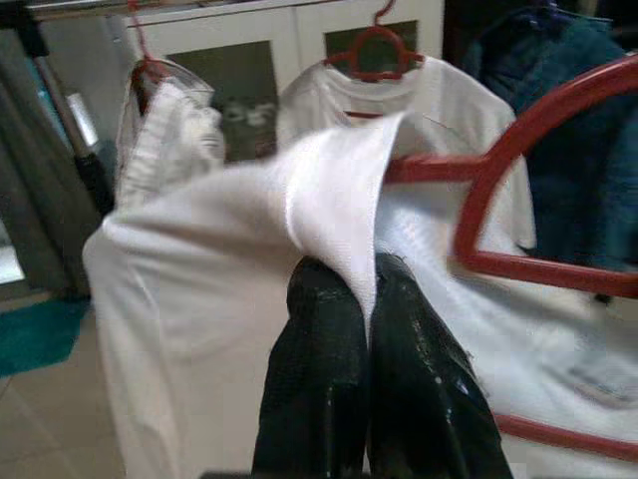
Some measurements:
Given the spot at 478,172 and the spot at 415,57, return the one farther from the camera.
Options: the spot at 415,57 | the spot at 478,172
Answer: the spot at 415,57
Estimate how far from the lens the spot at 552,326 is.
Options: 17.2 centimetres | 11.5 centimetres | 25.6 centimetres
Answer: 11.5 centimetres
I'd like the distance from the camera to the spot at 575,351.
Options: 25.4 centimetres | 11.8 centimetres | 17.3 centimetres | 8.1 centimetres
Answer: 11.8 centimetres
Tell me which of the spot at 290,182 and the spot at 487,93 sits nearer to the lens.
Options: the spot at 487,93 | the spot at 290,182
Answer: the spot at 290,182
